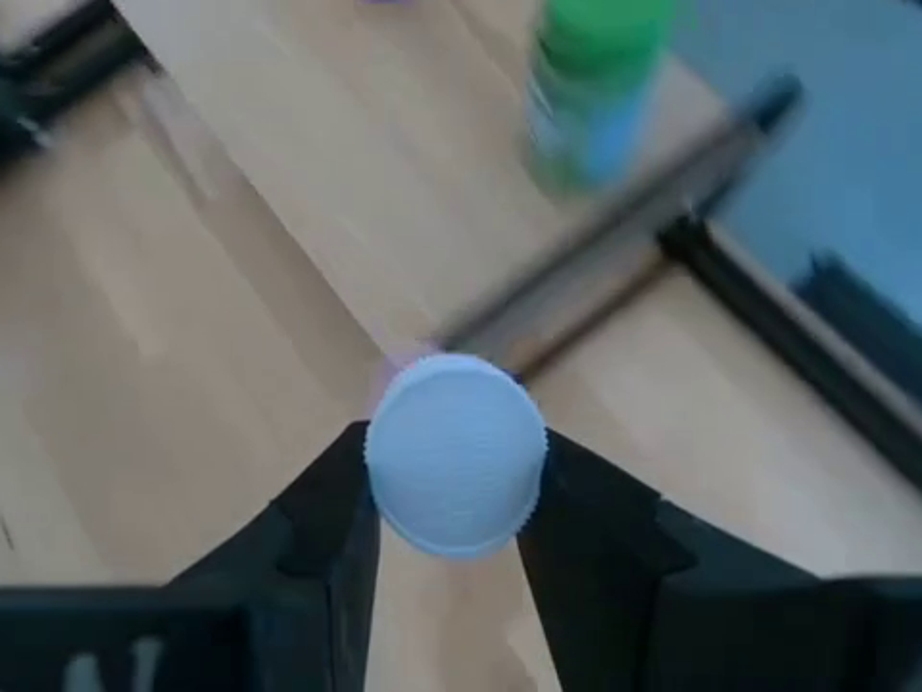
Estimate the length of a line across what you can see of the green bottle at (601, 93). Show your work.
Physical size ≈ 4.3 cm
Endpoints: (529, 83), (645, 100)
Apparent size = √((645 − 529)² + (100 − 83)²) = 117 px
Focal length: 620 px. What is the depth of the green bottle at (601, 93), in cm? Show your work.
Depth = focal length × physical size / apparent size = 620 × 4.3 / 117 = 22.8 cm
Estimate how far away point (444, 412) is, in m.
0.087
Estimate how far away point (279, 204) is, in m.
0.302
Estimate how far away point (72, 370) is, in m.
0.462
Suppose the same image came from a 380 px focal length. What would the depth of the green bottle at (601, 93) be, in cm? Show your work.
Depth = focal length × physical size / apparent size = 380 × 4.3 / 117 = 14.0 cm
